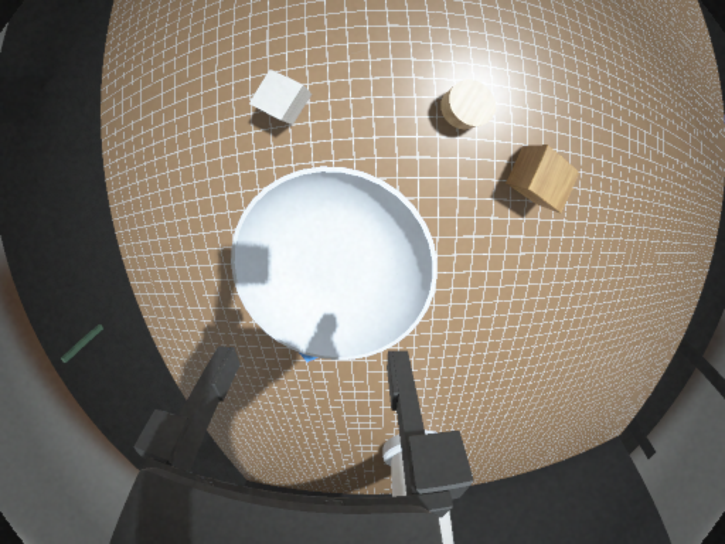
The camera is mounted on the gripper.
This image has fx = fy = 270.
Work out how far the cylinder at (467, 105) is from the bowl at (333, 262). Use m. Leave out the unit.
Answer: 0.152
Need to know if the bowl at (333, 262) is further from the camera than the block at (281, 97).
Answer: Yes.
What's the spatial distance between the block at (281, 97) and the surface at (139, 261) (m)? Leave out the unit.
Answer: 0.230
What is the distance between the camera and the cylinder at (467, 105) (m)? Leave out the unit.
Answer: 0.143
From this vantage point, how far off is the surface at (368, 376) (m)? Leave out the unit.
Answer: 0.264
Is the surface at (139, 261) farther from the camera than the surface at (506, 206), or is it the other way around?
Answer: surface at (139, 261)
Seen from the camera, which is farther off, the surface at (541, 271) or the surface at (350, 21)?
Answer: surface at (541, 271)
